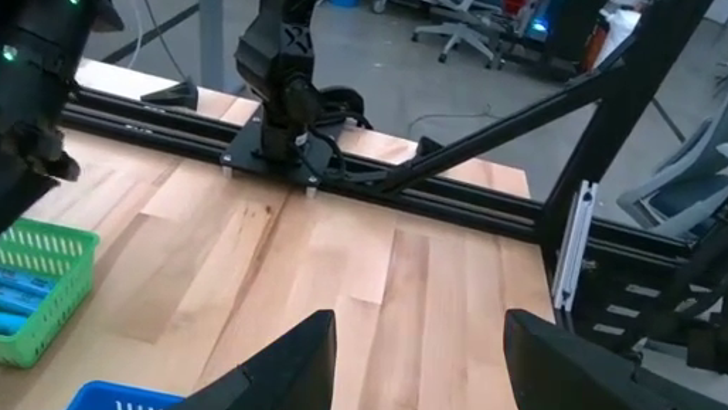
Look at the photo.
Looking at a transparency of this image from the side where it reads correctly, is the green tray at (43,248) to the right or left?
Left
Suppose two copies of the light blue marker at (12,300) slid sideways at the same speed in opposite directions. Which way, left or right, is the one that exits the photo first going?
Left
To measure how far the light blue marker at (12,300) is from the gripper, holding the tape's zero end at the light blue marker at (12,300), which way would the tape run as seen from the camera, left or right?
Right
